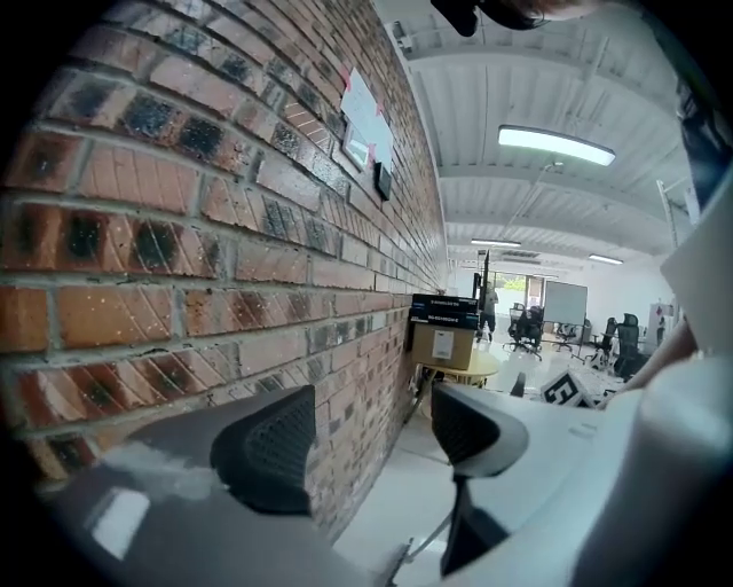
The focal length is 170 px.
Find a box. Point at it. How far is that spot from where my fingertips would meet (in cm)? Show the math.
Where the fingertips would meet: at (383, 378), depth ≈ 11.0 cm
Box: at (439, 345), depth ≈ 86.9 cm
Forward = object depth - fingertip depth = 86.9 - 11.0 = 75.9 cm
Right of the fingertips ≈ 35.1 cm
Down from the fingertips ≈ 19.8 cm
Total distance = √(forward² + right² + down²) = √(75.9² + 35.1² + 19.8²) = 85.9 cm
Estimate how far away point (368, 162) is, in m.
0.378
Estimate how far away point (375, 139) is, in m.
0.391
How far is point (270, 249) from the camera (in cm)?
20.0
